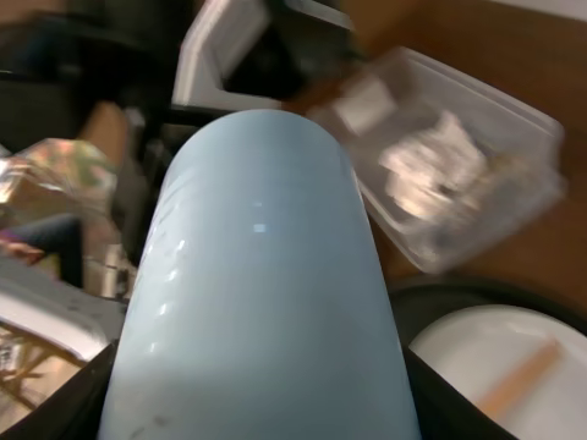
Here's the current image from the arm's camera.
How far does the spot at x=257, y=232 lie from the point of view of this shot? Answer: 77 millimetres, roughly.
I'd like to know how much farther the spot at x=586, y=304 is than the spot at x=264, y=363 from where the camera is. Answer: 337 millimetres farther.
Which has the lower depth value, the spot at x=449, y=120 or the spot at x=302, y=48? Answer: It looks like the spot at x=302, y=48 is nearer.
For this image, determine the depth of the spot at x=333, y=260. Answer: Roughly 79 millimetres from the viewpoint.
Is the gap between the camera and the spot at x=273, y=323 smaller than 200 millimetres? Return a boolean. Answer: true
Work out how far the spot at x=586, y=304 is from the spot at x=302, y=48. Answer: Roughly 396 millimetres in a straight line.
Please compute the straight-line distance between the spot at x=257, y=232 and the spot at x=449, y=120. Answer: 587 millimetres or so.
